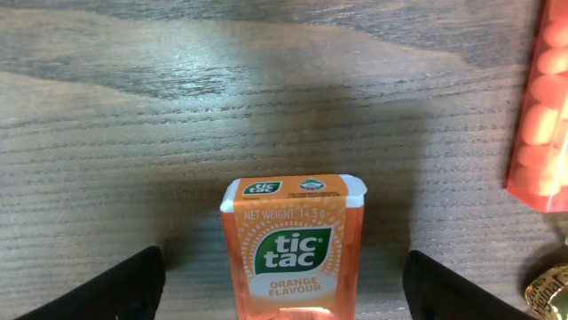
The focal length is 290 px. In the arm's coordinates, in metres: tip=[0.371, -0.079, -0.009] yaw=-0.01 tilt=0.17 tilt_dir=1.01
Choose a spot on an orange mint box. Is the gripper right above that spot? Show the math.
Orange mint box: at (294, 244)
Spot straight below the gripper: (278, 267)
Error right in the image ≈ 0.005 m
Error up in the image ≈ 0.017 m
Image right, in the arm's axes = (cos(yaw), sin(yaw)) = (cos(-0.01), sin(-0.01)) = (1.000, -0.010)
Image up, in the arm's axes = (-sin(yaw), cos(yaw)) = (0.010, 1.000)
Move = error right × image right + error up × image up = 0.005 × (1.000, -0.010) + 0.017 × (0.010, 1.000) = (0.005, 0.017) m
New position = tip + move = (0.371, -0.079) + (0.005, 0.017) = (0.376, -0.062) m
Length of the move = √(0.005² + 0.017²) = 0.018 m
Lined up (within 0.02 m)? 0.018 < 0.02, so yes
